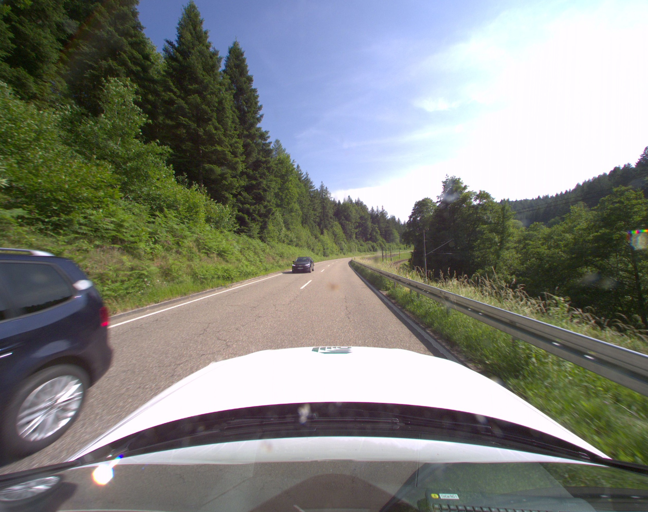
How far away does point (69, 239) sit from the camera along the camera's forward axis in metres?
6.68

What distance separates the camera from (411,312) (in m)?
6.25

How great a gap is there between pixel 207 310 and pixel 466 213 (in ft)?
198

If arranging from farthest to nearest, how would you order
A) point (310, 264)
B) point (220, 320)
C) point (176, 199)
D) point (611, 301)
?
point (611, 301) → point (310, 264) → point (176, 199) → point (220, 320)

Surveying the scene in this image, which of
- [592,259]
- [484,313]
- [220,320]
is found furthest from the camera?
[592,259]

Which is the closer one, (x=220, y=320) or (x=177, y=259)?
(x=220, y=320)

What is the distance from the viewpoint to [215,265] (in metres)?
12.9

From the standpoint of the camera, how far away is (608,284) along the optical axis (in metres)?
28.9

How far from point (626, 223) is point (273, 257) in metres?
37.9

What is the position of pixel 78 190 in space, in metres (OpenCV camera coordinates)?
(-8.23, -2.09, 7.99)

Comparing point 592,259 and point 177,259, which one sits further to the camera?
point 592,259

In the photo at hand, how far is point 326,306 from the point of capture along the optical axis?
7451 millimetres

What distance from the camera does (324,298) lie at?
8629 mm

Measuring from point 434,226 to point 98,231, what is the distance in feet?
208

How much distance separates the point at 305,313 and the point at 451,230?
181ft

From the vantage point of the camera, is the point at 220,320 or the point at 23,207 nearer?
the point at 220,320

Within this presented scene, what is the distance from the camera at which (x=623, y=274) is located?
2657 centimetres

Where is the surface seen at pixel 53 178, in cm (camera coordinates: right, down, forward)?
(-799, -217, 704)

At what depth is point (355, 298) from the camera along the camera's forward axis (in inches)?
342

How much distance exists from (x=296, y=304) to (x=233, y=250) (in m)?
11.5

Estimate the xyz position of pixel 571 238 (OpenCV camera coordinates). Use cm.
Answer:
(2975, -195, 2968)

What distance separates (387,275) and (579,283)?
3227cm

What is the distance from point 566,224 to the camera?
32532 mm
